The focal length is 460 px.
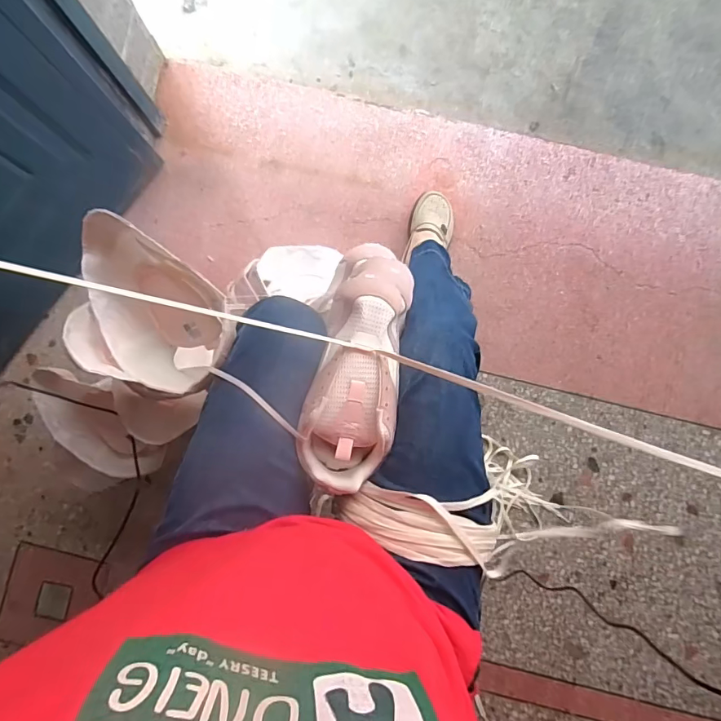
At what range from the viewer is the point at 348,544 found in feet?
1.432

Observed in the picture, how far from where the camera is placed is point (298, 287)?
34.36 inches

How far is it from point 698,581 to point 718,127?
40.29 inches

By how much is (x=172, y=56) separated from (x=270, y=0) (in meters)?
0.278

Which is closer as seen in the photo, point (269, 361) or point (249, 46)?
point (269, 361)

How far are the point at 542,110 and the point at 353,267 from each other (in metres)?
0.760

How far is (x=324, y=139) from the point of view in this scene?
0.987 meters

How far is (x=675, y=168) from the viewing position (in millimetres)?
1036

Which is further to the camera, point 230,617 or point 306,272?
point 306,272

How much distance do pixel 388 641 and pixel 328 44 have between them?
1.190m

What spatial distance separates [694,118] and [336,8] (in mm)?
881

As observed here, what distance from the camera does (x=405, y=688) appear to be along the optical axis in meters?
0.261

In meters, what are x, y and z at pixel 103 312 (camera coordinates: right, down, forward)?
(-0.300, -0.056, 0.540)

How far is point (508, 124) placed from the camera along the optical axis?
1.036 meters

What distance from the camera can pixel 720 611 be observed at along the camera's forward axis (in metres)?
0.941

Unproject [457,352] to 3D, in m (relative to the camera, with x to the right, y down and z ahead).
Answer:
(0.108, -0.009, 0.513)

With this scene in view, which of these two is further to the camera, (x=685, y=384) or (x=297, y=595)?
(x=685, y=384)

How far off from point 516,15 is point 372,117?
1.563 feet

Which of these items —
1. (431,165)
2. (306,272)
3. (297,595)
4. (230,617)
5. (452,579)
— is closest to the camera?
(230,617)

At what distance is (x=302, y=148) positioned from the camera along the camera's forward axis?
986 mm

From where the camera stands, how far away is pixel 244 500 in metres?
0.466

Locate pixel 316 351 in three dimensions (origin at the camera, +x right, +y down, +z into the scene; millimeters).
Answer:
(-48, -9, 502)

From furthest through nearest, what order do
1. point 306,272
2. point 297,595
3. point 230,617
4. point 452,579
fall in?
point 306,272, point 452,579, point 297,595, point 230,617
